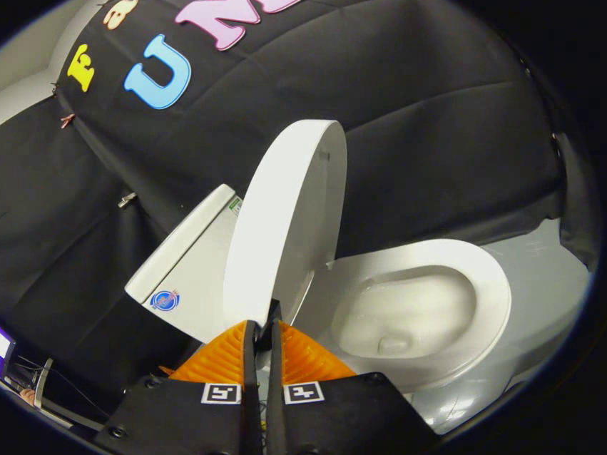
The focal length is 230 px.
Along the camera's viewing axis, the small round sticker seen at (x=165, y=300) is 34.2 cm out.
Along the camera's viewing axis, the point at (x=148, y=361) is 84.2 cm out.
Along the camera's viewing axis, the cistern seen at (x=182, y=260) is 38.9 cm out.
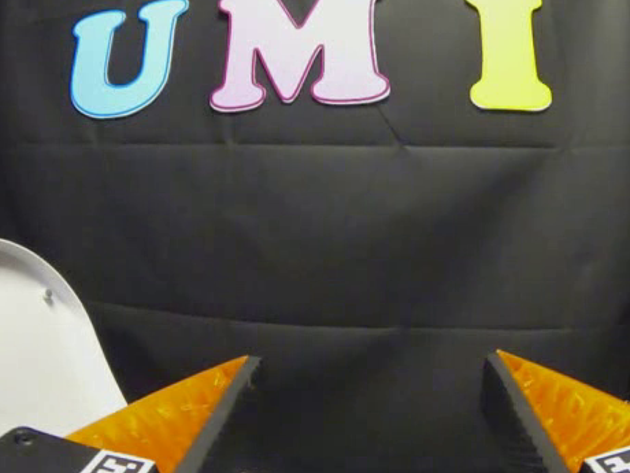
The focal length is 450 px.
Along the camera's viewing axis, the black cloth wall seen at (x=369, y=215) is 80.9 cm out.
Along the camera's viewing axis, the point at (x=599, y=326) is 70.2 cm out.
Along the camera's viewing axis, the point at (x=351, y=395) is 81.2 cm out.
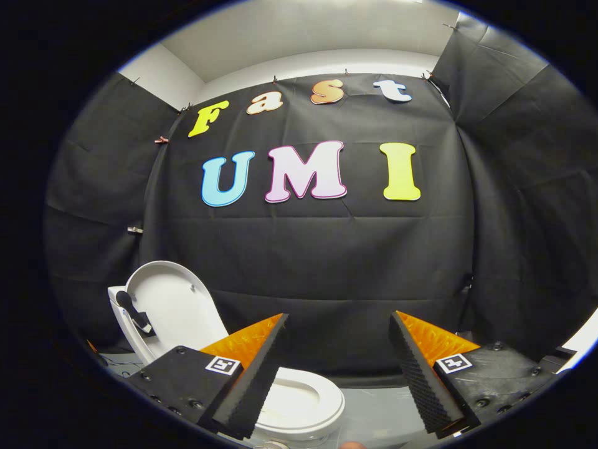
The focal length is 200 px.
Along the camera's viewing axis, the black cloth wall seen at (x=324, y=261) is 79.5 cm out.
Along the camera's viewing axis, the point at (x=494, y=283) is 46.0 cm out.
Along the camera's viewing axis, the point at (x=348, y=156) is 87.2 cm out.
